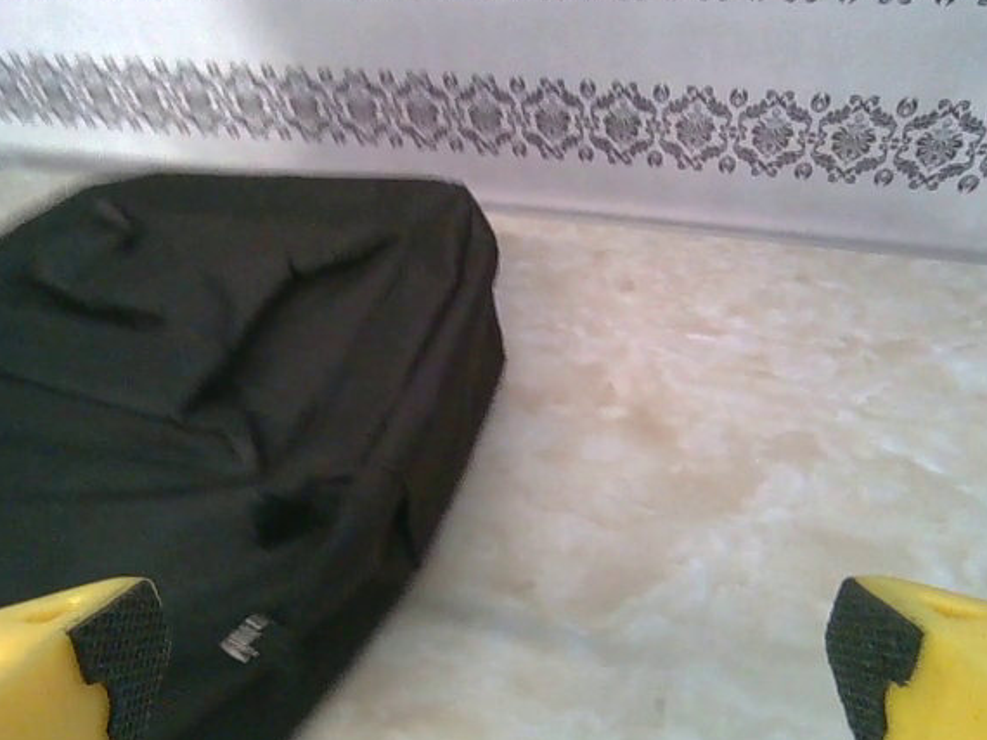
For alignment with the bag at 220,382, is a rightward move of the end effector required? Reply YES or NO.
NO
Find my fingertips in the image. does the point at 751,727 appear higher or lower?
The point at 751,727 is lower in the image.
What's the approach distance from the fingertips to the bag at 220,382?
The bag at 220,382 is 202 mm ahead.
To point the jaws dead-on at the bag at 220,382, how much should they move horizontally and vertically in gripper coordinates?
You'd move 123 mm to the left and 71 mm down.
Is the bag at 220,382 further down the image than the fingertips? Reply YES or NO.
NO.
